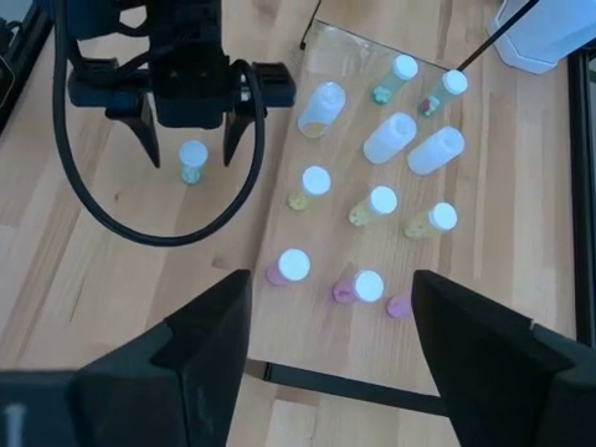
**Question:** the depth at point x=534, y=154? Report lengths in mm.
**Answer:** 593

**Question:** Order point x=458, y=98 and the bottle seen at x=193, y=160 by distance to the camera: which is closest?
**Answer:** bottle seen at x=193, y=160

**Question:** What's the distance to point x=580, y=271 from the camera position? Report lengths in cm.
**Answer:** 54.9

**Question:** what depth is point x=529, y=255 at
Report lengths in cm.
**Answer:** 54.2

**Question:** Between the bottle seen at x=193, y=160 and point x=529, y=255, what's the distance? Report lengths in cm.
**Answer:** 45.1

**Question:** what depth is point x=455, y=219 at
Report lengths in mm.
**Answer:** 394

